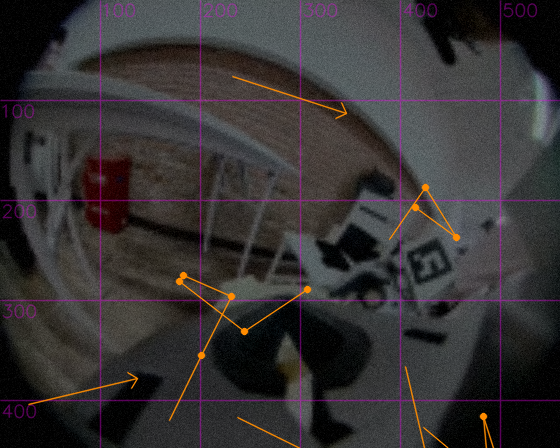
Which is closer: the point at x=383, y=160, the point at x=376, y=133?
the point at x=376, y=133
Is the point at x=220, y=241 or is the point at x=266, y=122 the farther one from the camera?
the point at x=220, y=241
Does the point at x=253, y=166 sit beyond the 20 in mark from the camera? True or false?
true
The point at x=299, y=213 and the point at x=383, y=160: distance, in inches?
~40.8 in
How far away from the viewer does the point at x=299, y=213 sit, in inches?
~42.7 in
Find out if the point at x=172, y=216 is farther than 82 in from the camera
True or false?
false
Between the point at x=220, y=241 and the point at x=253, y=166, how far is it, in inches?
~25.0 in
